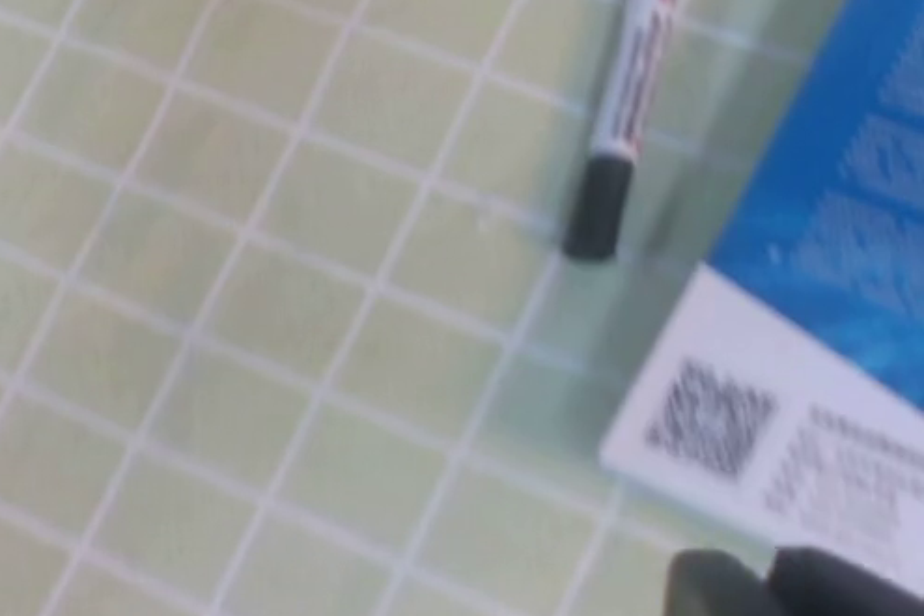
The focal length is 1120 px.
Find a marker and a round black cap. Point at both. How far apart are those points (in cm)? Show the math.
Marker: at (615, 148), depth ≈ 36.0 cm
Round black cap: at (598, 213), depth ≈ 34.8 cm
Difference in the image plane ≈ 2.5 cm
Depth difference = 36.0 − 34.8 = 1.2 cm
Straight-line distance = √(difference in the image plane² + depth difference²) = √(2.5² + 1.2²) = 2.8 cm
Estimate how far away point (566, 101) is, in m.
0.368
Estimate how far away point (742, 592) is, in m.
0.100
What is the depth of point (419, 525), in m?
0.347
